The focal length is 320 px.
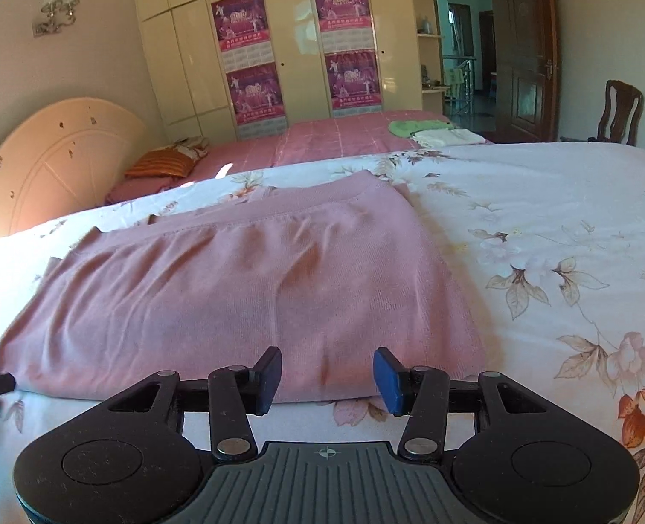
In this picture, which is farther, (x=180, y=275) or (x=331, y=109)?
(x=331, y=109)

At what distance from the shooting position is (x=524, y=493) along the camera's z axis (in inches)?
1.41

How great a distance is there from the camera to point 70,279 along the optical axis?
31.1cm

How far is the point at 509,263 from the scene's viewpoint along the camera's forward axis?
0.791 feet

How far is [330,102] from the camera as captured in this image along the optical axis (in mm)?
2295

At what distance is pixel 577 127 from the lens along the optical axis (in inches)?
74.38

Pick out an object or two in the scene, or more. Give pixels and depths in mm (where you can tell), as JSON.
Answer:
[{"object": "pink cover", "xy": [341, 141], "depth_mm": 1448}, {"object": "orange pillow", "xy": [161, 166], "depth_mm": 1595}, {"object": "floral bedsheet", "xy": [562, 222], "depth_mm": 272}, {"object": "open doorway", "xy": [469, 56], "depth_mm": 4062}, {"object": "wooden chair", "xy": [620, 111]}, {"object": "pink knit sweater", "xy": [251, 282], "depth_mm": 265}]

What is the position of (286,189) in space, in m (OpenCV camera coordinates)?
(-0.047, -0.095, 0.406)

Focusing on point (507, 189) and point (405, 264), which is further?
point (507, 189)

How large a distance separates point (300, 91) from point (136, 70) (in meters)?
1.33

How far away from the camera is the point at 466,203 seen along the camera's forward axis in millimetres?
326

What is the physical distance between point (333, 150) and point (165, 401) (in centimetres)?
137.3

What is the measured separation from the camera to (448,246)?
272 millimetres

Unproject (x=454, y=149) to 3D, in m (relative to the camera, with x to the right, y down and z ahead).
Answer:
(0.208, -0.182, 0.456)

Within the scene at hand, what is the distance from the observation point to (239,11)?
5.871 ft

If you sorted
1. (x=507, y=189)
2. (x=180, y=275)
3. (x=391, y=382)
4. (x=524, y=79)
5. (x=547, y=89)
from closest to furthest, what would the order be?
(x=391, y=382), (x=180, y=275), (x=507, y=189), (x=547, y=89), (x=524, y=79)

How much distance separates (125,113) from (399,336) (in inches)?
88.14

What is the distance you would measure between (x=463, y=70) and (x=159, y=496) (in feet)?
16.40
